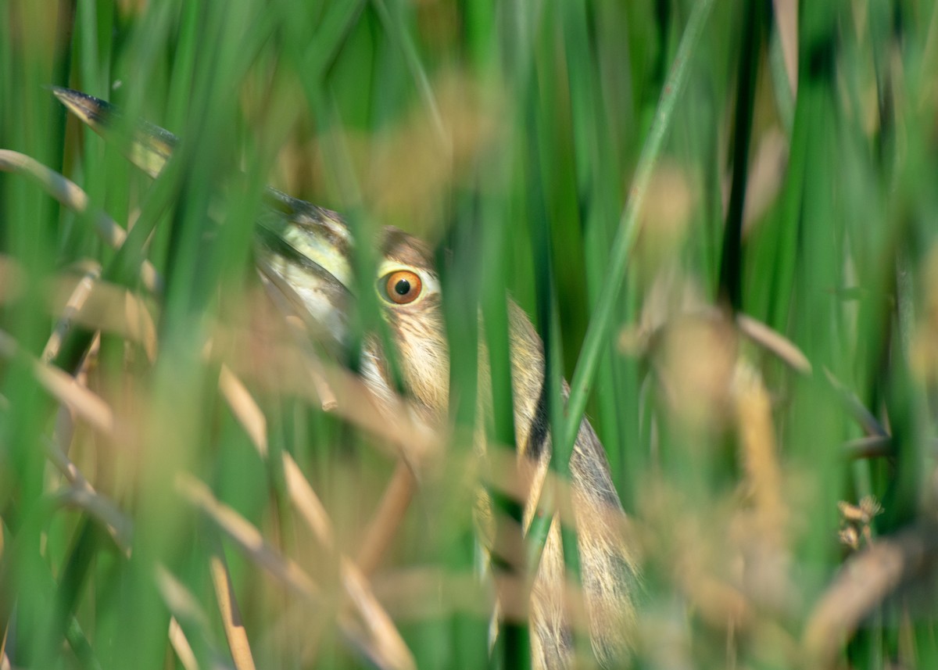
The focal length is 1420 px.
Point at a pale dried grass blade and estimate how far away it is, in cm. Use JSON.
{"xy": [247, 535], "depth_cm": 31.2}
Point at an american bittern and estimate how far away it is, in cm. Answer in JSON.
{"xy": [426, 375], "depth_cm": 39.8}
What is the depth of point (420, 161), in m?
0.355
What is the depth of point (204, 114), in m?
0.262
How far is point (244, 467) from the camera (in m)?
0.343
